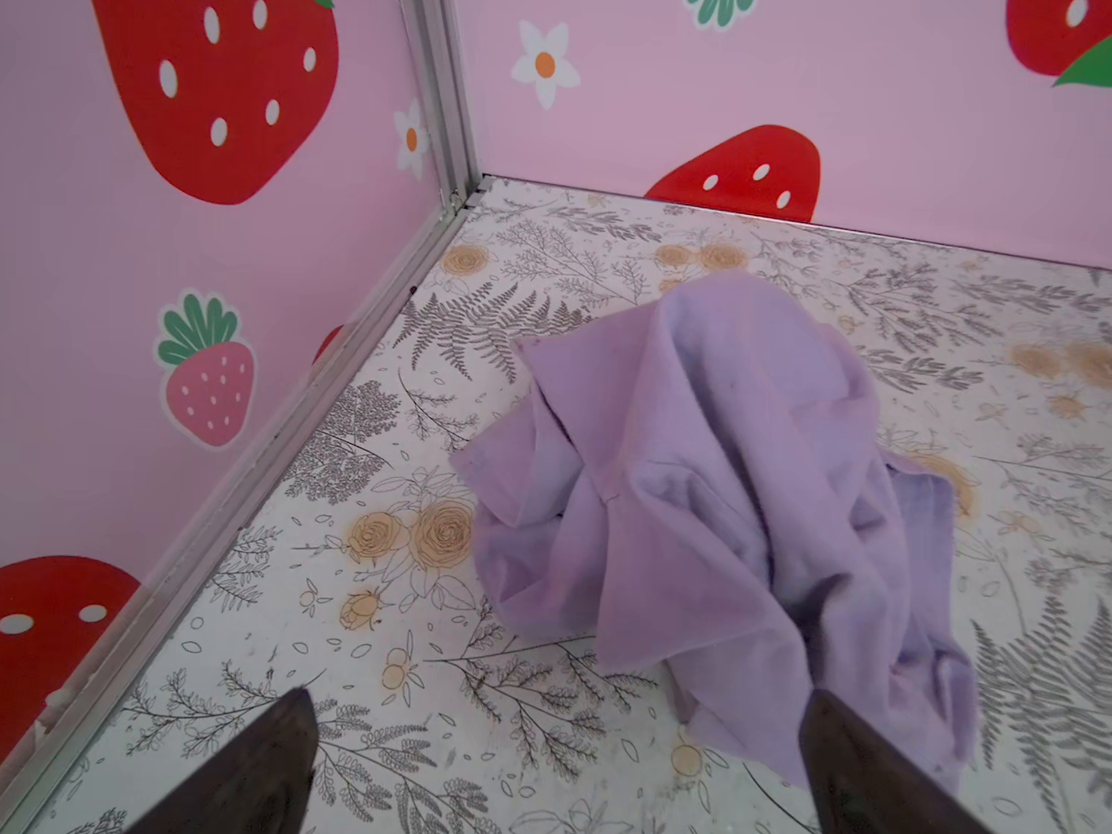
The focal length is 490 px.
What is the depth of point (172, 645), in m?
0.244
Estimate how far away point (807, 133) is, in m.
0.389
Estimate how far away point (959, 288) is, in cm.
37.3
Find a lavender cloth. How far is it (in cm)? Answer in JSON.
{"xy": [701, 517], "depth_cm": 16.7}
